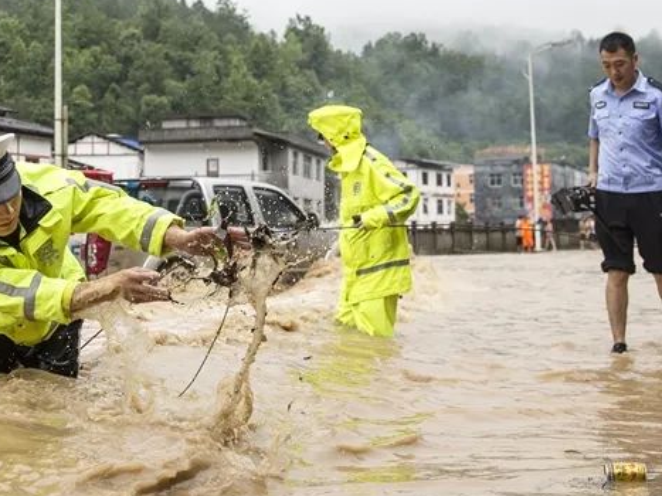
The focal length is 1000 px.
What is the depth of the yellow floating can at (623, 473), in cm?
314.5
